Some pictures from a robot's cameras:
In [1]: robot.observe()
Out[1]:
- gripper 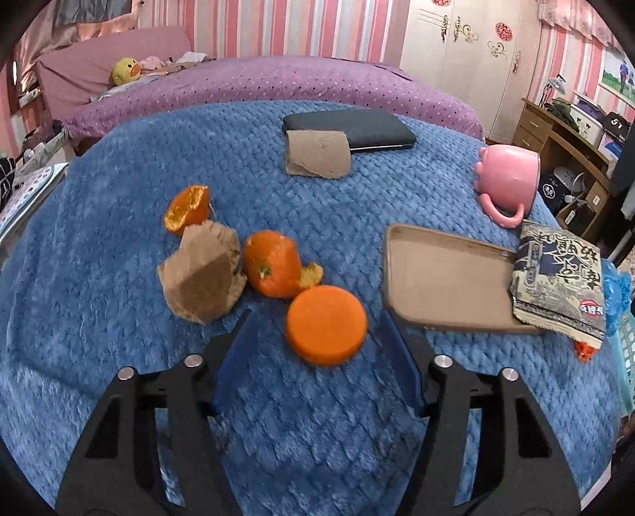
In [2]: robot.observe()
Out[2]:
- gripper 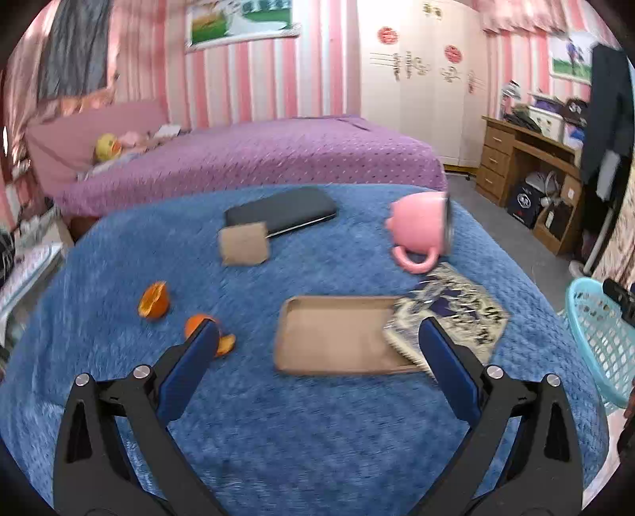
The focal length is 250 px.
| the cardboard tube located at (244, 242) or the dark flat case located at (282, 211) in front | the cardboard tube |
